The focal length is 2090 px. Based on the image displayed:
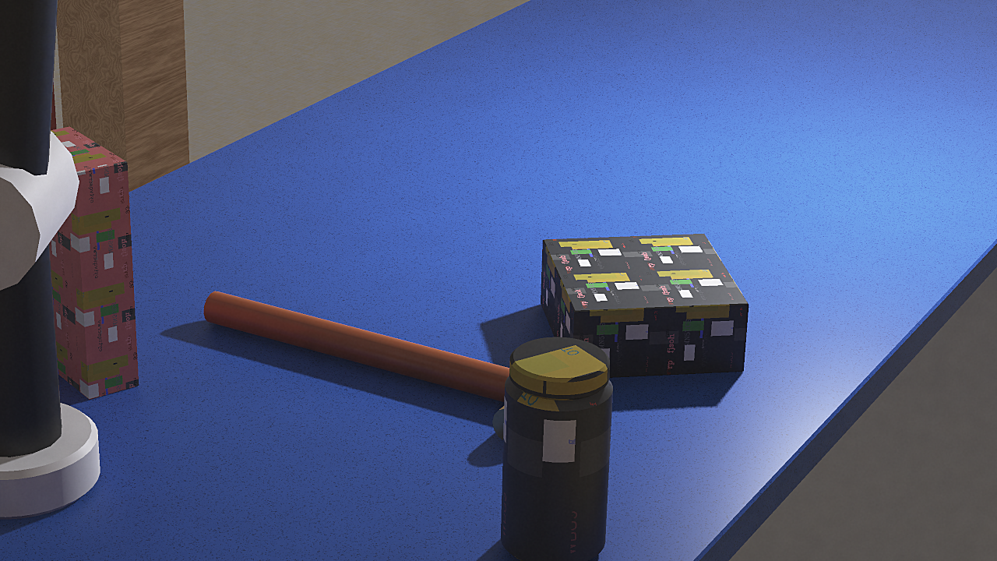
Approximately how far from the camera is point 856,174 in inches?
76.80

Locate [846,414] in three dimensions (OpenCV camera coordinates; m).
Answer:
(0.255, 0.098, 1.527)

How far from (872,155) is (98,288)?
84.3 centimetres

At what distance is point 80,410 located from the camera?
58.26 inches

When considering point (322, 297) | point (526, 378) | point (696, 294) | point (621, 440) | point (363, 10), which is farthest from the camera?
point (363, 10)

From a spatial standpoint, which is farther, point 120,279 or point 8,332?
point 120,279

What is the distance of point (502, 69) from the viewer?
221.7 cm

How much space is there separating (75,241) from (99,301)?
0.157ft

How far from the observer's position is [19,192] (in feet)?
4.108

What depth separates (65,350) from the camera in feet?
4.946

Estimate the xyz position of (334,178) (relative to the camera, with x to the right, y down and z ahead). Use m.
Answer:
(-0.150, -0.093, 1.910)

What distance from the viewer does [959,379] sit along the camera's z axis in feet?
9.097

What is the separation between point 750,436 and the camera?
1467 mm

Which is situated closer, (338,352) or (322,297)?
(338,352)

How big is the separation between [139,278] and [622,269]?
40.0 centimetres

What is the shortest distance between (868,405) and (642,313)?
0.633ft

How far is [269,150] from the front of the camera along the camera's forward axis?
1974mm
